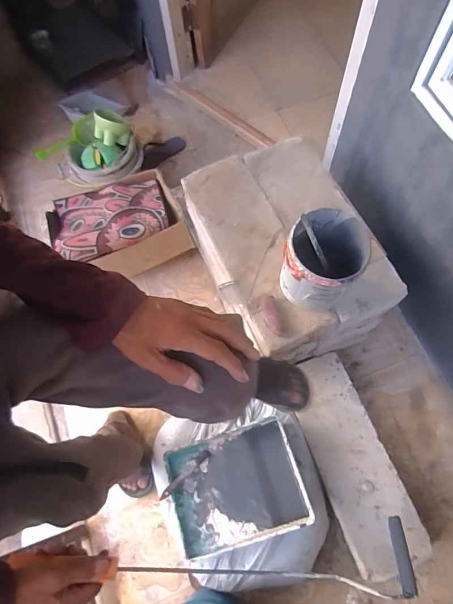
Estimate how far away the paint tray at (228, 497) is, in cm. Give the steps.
Edge pixels: (161, 499), (292, 453)
Real span ≈ 38.4 cm
Span in the image = √((292 - 161)² + (499 - 453)²) = 139 px
Focal length ≈ 370 px
Distance = focal length · real span / span in the image = 370 · 38.4 / 139 = 102.2 cm
